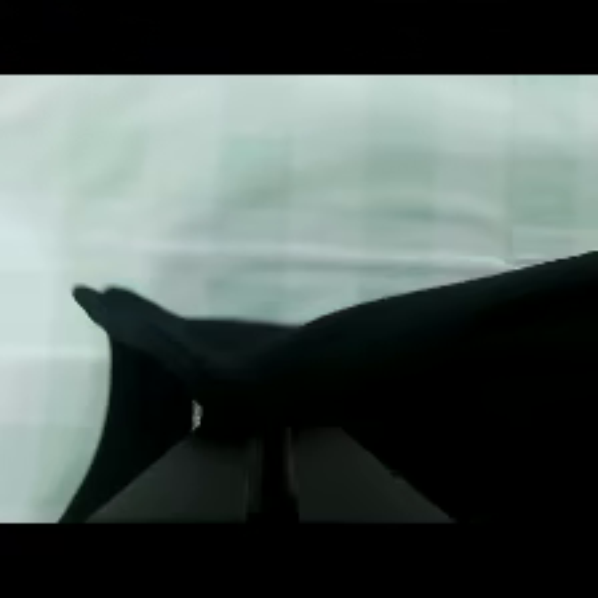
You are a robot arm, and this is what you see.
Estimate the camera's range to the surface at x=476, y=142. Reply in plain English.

34.2 centimetres or so.

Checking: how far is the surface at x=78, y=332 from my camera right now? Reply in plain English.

The surface at x=78, y=332 sits about 32.5 centimetres away.

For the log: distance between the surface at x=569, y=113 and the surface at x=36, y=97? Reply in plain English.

Just about 28.4 centimetres.

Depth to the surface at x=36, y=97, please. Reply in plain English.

Maybe 33.6 centimetres.

